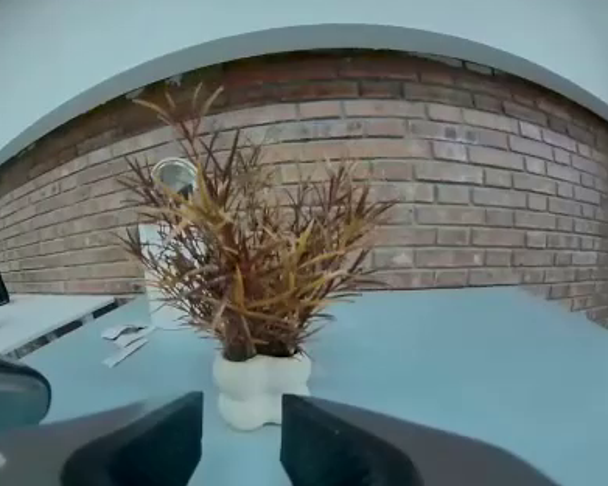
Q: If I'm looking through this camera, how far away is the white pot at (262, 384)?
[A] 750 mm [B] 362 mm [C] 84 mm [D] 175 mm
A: D
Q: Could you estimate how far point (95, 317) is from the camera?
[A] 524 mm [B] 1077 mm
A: A
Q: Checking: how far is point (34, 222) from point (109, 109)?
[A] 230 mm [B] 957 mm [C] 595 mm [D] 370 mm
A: C
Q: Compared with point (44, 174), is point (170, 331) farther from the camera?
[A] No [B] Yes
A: A
